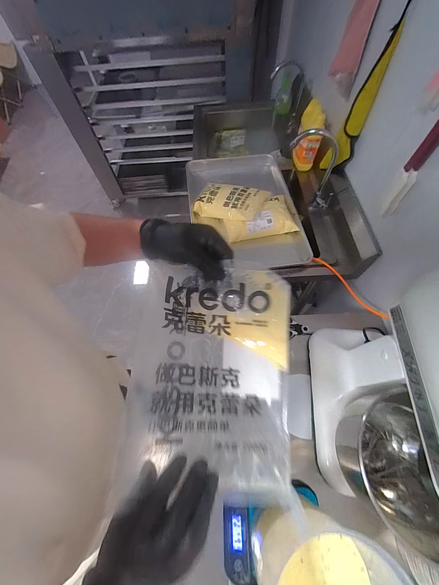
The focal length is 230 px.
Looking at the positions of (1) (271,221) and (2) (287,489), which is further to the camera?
(1) (271,221)

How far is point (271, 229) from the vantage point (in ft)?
2.736

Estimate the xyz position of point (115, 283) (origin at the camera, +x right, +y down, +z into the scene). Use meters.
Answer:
(-0.749, -0.065, 1.651)

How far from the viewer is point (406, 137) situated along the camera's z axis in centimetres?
57.5

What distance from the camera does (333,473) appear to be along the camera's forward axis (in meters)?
0.529

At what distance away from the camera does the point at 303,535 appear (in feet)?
0.975

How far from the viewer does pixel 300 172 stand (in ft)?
3.357

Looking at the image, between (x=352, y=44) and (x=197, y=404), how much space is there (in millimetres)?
1005

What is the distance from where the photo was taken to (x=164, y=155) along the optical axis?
1.834 meters

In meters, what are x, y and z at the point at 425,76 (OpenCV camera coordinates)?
(0.497, -0.521, 0.551)

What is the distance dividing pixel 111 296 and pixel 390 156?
1646 mm

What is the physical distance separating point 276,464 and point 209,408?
0.107 meters

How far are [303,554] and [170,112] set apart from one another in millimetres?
2227

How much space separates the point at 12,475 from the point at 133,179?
2029 mm

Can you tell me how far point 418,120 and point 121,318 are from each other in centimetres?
165.0

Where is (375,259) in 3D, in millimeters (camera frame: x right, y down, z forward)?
(488, -104, 716)

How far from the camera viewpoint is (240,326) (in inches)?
12.76

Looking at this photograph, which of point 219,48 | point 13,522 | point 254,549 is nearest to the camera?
point 13,522

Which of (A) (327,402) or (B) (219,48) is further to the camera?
(B) (219,48)

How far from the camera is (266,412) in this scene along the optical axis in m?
0.303

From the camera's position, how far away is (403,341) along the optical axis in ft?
1.169

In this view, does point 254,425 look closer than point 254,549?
Yes

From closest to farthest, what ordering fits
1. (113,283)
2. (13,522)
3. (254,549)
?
(13,522) < (254,549) < (113,283)
